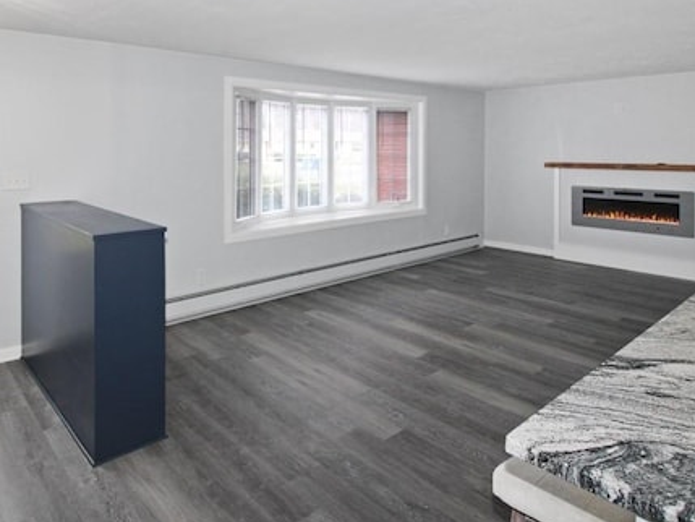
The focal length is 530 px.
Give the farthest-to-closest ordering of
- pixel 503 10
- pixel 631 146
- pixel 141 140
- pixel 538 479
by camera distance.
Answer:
pixel 631 146 → pixel 141 140 → pixel 503 10 → pixel 538 479

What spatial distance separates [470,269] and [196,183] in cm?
354

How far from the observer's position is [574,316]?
484cm

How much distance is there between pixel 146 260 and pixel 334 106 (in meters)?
3.84

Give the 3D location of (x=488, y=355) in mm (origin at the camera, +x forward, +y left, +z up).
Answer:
(3926, -998, -670)

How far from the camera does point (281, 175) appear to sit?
219 inches

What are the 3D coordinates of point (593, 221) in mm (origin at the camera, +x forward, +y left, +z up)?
(6855, -3066, 511)

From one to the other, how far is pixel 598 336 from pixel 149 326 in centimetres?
342

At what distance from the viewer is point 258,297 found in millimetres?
5136

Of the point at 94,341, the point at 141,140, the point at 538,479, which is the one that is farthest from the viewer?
the point at 141,140

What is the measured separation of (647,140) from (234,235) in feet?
16.2

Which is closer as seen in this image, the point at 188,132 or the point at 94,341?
the point at 94,341

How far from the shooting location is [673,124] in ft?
20.3

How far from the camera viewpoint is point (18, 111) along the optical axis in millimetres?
3463

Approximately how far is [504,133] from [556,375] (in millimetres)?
4776

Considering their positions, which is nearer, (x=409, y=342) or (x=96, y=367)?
(x=96, y=367)

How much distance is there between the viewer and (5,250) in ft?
11.6

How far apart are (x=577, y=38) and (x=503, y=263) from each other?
3.32 meters

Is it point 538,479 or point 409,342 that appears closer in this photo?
point 538,479

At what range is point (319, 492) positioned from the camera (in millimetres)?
2368

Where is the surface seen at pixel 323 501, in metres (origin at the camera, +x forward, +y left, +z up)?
(2.30, 0.11, -1.01)

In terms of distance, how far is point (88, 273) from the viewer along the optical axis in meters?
2.48

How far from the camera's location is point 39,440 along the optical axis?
267cm
